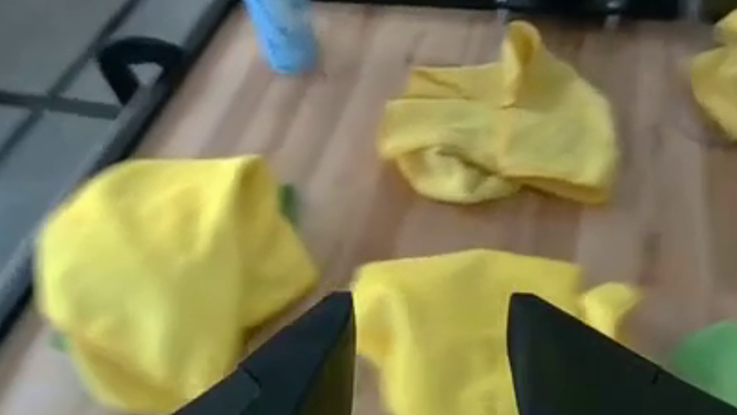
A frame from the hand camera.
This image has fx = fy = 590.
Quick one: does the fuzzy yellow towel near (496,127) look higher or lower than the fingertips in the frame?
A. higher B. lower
A
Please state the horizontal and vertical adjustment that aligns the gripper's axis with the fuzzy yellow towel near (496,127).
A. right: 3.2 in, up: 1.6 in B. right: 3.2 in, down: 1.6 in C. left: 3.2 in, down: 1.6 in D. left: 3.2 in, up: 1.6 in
B
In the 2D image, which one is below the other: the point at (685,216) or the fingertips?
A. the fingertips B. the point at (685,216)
A
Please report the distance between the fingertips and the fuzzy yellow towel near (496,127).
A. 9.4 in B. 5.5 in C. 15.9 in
C
